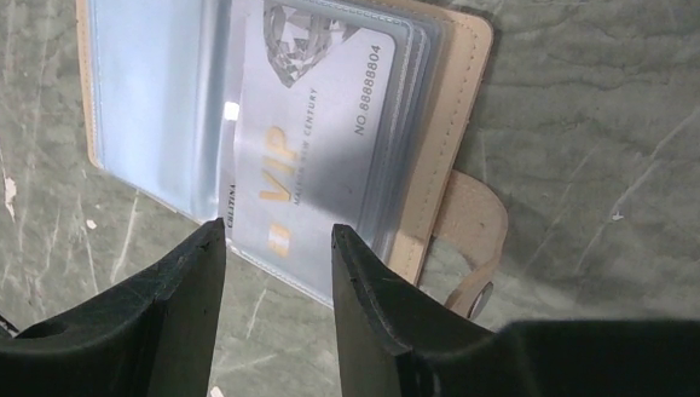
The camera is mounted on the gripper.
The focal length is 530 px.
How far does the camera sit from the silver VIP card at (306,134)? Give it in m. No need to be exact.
0.15 m.
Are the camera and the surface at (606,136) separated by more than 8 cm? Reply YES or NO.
YES.
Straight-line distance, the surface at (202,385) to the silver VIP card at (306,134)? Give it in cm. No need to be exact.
7 cm.
